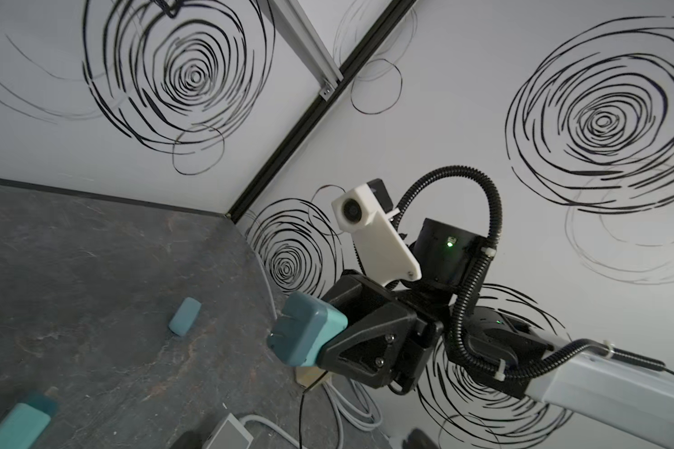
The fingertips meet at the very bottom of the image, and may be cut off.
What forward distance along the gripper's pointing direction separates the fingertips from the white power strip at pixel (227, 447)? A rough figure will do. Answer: Roughly 162 mm.
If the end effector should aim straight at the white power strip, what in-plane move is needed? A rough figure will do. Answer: Left by 85 mm / down by 247 mm.
